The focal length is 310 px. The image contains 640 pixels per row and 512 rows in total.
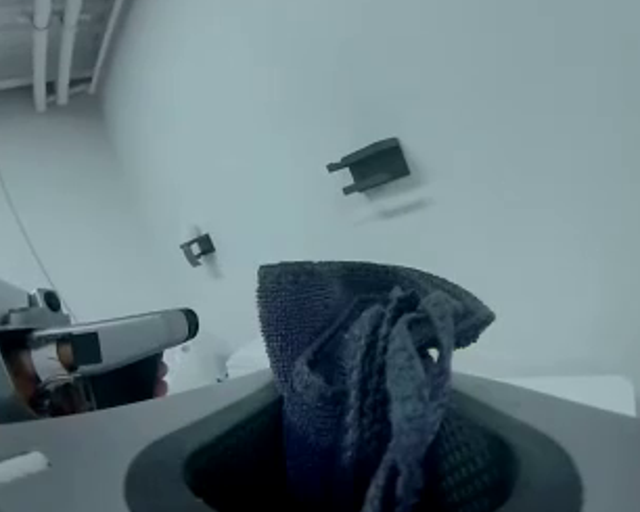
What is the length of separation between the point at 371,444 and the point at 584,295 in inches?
28.75

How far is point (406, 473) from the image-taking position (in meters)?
0.075

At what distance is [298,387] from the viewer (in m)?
0.086

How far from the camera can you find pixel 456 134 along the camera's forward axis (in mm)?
608

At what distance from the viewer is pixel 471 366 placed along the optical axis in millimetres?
828

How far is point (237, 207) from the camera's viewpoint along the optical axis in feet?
4.182

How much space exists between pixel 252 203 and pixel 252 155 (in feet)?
0.624

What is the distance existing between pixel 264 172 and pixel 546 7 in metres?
0.944

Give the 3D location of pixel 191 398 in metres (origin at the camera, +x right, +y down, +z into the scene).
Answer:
(-0.036, 0.040, 0.083)

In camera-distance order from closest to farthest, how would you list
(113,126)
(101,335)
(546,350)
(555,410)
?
(555,410) → (101,335) → (546,350) → (113,126)

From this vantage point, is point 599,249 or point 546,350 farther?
point 546,350

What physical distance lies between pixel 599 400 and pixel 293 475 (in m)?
0.688

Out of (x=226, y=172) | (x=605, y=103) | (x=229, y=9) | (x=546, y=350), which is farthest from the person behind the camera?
(x=226, y=172)

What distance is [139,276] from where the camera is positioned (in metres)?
2.221

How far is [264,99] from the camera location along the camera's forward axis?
94.8 centimetres

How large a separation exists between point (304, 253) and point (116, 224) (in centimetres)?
184.0

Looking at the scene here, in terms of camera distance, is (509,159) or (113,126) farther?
(113,126)

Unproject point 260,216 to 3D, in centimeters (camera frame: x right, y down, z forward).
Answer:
(-22.9, -14.8, 119.4)

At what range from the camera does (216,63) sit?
1.041 metres

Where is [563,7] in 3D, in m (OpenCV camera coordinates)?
(0.435, -0.439, 0.359)

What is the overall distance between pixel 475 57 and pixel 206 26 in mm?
1037

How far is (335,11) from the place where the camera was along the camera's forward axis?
0.661 metres

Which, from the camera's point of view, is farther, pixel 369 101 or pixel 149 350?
pixel 369 101
